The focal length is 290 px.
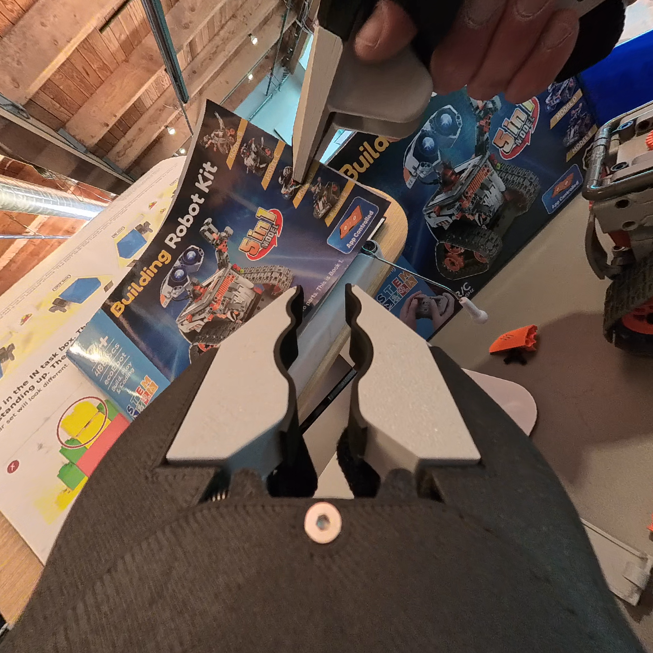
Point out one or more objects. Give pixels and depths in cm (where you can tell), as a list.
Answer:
- tracked model [638, 253]: 19.0 cm
- booklet [240, 257]: 17.4 cm
- large kit box [479, 181]: 30.9 cm
- silver duct [25, 200]: 229.5 cm
- bench [566, 405]: 21.8 cm
- white plate-like stand [506, 401]

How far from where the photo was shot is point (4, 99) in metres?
2.220

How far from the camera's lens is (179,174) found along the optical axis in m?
0.282

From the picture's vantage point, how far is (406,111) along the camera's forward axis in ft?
0.464

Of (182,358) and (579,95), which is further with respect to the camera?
(579,95)

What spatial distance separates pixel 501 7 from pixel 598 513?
262 millimetres

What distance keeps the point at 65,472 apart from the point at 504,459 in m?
0.219

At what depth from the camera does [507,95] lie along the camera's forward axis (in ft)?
0.515

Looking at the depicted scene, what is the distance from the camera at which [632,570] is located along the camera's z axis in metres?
0.139

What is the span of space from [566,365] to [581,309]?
0.190ft

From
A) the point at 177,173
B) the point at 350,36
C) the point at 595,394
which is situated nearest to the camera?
the point at 350,36

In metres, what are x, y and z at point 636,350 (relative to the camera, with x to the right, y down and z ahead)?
(0.212, 0.016, 0.202)

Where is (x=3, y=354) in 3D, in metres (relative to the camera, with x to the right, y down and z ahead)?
(-0.230, 0.020, 0.209)

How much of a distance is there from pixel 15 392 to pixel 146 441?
0.207 meters

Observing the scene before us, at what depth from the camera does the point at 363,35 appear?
12.2 centimetres

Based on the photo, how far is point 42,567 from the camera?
149 millimetres

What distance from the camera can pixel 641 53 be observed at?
0.274 meters

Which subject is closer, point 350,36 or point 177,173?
point 350,36
